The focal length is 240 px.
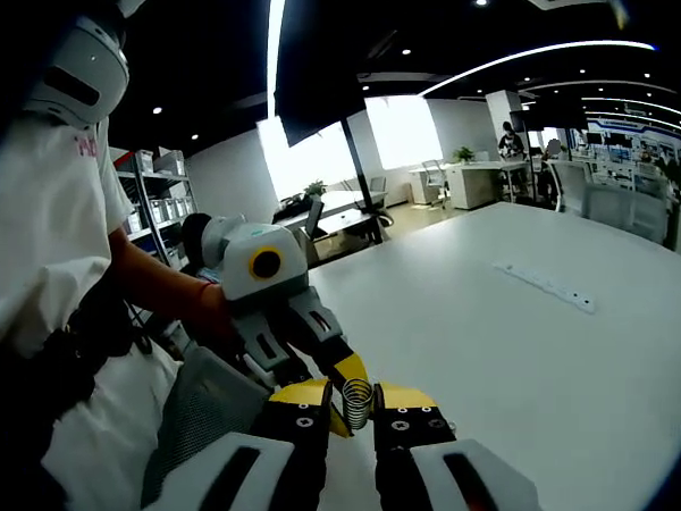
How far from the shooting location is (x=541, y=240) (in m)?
0.564

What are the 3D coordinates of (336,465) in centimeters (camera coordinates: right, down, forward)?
(-0.6, 25.5, 21.2)

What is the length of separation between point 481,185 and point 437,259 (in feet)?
12.292

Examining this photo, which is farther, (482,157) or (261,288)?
(482,157)

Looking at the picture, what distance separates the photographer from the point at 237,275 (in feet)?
0.557

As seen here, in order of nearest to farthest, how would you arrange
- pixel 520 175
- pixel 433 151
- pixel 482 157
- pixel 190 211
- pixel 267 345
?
1. pixel 267 345
2. pixel 190 211
3. pixel 520 175
4. pixel 482 157
5. pixel 433 151

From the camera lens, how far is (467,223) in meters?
0.874

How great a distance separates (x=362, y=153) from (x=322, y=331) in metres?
4.655

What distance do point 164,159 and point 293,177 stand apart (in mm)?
2350

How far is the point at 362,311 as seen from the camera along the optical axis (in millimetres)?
525

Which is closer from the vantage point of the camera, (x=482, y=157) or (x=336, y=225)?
(x=336, y=225)

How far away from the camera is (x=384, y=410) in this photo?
78 mm

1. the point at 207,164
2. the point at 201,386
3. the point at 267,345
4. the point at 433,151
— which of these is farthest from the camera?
the point at 433,151

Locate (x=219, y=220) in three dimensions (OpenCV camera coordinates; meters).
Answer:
(-0.105, -0.031, 0.189)

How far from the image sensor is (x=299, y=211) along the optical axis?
107.95 inches

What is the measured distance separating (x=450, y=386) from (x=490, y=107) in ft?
21.621

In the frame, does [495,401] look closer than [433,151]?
Yes

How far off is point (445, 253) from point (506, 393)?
1.630 feet

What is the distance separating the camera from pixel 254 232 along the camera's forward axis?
180mm

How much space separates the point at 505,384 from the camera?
241mm

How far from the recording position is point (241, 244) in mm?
167

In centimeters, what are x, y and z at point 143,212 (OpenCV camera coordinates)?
(-160.4, -37.3, 146.1)

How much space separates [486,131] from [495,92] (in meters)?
1.114
